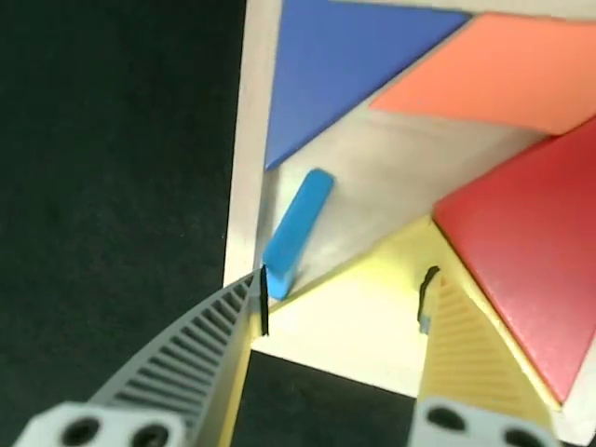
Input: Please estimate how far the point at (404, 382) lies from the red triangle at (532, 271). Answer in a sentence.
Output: From the point at (404, 382) to the red triangle at (532, 271) it is 2.1 inches.
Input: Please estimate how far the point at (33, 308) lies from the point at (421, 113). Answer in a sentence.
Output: From the point at (33, 308) to the point at (421, 113) it is 6.7 inches.
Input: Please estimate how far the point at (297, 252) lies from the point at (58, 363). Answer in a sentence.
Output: From the point at (297, 252) to the point at (58, 363) it is 5.1 inches.
